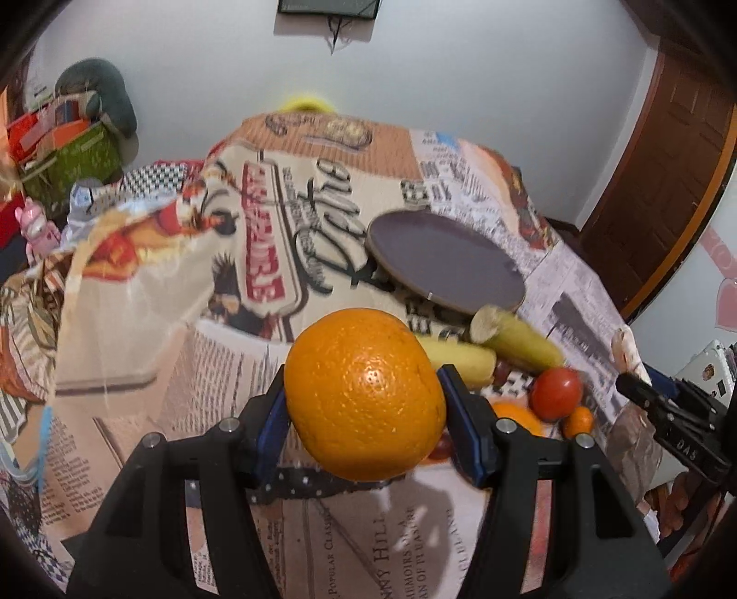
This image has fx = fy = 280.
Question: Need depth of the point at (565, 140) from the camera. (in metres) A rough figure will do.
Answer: 1.27 metres

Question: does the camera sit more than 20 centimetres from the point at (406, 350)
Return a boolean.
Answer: False

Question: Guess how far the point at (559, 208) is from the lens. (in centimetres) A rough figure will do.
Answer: 172 centimetres

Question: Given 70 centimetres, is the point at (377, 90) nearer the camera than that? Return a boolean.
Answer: False

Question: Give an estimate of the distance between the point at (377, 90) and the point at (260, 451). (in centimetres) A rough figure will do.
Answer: 138 centimetres

